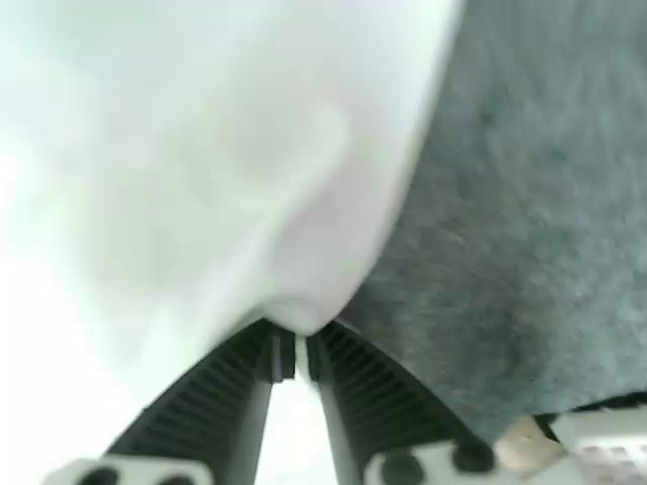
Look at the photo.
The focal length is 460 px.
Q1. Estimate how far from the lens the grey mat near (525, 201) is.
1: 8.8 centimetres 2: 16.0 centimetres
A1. 2

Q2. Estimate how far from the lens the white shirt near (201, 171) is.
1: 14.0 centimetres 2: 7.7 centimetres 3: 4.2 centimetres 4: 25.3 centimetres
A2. 1

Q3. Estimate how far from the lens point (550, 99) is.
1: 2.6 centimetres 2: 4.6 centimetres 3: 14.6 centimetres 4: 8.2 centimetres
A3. 3

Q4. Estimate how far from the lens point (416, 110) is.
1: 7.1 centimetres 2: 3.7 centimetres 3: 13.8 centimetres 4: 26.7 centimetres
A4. 3

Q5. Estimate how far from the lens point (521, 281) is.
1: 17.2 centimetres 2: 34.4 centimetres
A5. 1

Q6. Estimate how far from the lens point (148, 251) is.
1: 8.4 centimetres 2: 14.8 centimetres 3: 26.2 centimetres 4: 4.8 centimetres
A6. 2

